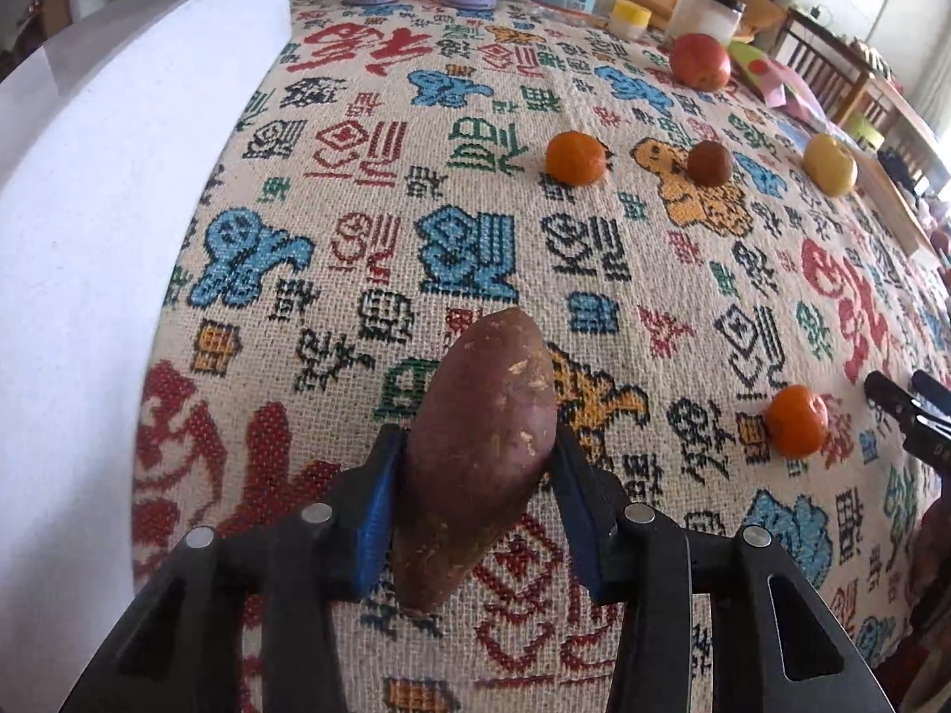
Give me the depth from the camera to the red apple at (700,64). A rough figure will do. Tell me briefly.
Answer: About 29 cm from the camera.
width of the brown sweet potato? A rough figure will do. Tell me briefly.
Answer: Around 3 cm across.
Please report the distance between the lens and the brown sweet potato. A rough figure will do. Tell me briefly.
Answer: About 9 cm.
